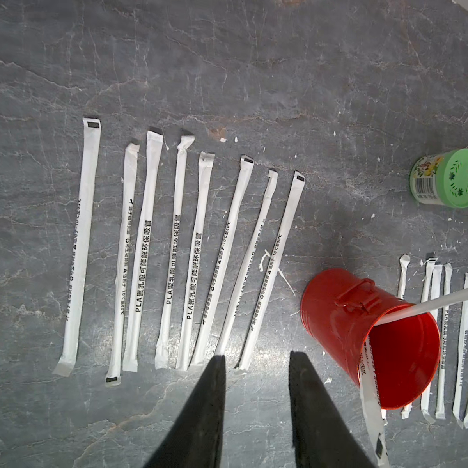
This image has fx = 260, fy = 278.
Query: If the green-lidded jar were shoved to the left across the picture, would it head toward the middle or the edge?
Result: The middle.
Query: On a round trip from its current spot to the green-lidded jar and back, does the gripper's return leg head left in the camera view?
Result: Yes.
